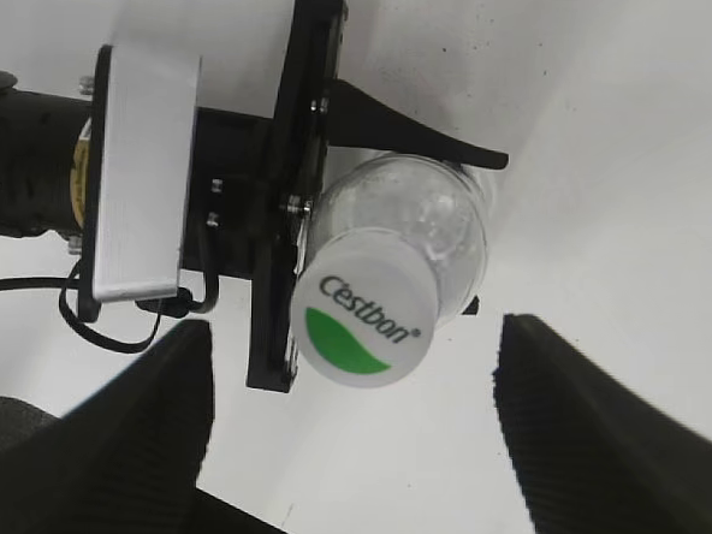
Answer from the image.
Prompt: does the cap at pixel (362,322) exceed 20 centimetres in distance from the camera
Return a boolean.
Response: false

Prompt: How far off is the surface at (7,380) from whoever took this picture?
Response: Depth: 37.2 centimetres.

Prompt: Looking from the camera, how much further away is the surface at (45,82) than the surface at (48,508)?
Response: Looks like 25.4 centimetres.

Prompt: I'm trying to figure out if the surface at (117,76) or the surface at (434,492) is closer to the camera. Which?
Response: I'd say the surface at (117,76).

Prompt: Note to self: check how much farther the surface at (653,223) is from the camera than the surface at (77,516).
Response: Looks like 20.5 centimetres.

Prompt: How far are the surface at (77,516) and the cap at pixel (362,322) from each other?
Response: My estimate is 6.8 centimetres.

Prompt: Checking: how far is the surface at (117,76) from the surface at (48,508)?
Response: Around 11.5 centimetres.

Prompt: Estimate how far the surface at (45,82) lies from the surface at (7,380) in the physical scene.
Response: About 18.3 centimetres, straight-line.

